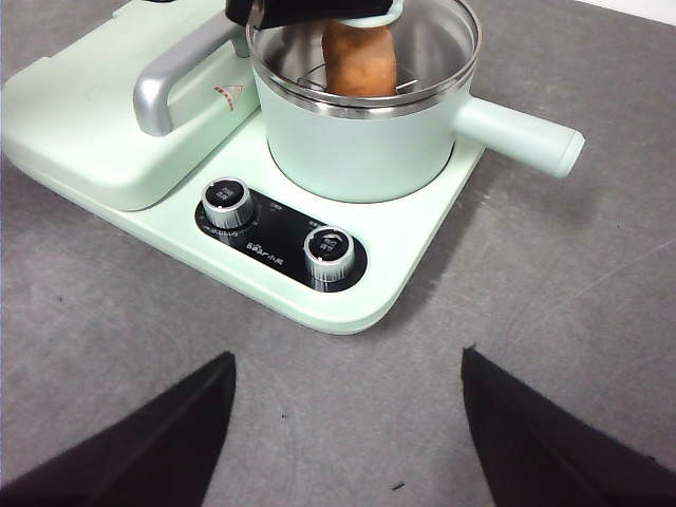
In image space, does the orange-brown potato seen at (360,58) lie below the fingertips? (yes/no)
No.

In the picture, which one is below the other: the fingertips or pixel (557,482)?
Pixel (557,482).

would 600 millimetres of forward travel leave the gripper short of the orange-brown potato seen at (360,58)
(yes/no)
No.

